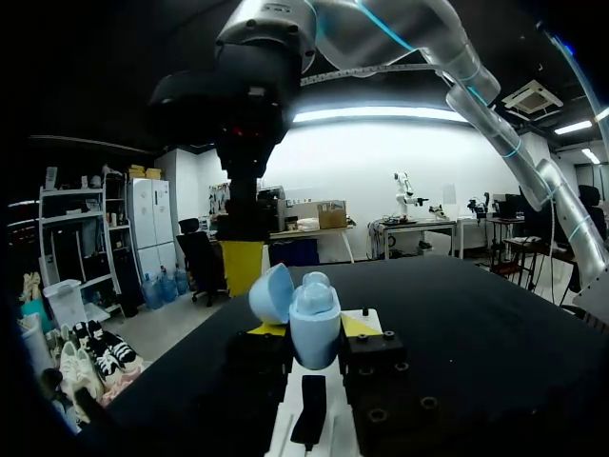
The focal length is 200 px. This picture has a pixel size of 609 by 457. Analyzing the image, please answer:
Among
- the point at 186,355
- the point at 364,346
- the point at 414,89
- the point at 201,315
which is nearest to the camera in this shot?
the point at 364,346

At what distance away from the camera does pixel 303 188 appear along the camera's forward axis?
122.77 inches

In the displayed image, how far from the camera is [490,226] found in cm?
255.6

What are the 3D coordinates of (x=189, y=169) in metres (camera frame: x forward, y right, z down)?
(3.116, -2.468, -1.341)

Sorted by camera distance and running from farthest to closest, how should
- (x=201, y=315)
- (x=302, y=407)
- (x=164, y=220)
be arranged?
(x=164, y=220)
(x=201, y=315)
(x=302, y=407)

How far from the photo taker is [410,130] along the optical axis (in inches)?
108.89

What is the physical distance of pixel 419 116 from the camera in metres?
2.475

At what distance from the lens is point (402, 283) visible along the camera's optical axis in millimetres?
464

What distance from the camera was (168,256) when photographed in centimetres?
263.5

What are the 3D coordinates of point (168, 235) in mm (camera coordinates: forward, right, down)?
(2694, -2509, -70)

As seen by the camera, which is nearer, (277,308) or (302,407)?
(277,308)

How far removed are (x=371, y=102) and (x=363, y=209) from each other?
1.695 m

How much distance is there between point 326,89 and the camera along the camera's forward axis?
2.438 m

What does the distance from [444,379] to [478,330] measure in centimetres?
12.0

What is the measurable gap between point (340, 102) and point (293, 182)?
1484mm

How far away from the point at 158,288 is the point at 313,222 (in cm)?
236.6

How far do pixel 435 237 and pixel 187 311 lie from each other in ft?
11.764

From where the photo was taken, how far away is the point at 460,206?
269.5 centimetres

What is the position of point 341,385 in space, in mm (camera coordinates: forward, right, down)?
(172, 24, 154)

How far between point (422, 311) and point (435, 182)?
3.163 m

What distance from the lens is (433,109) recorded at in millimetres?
2217

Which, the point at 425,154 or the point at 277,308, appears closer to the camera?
the point at 277,308

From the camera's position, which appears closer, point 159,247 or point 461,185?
point 159,247
